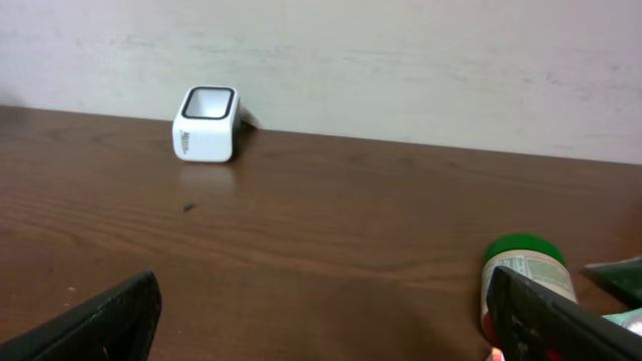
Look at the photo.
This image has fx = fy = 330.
Which is nearest the camera out of point (573, 94) and point (207, 329)?
point (207, 329)
depth of point (214, 128)
480 mm
depth from camera for point (233, 153)
538 mm
